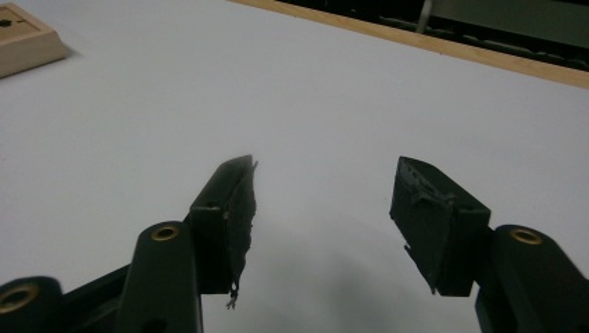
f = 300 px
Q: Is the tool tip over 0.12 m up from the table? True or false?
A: False.
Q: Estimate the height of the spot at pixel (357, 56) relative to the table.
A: 0.000 m.
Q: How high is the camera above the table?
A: 0.159 m.
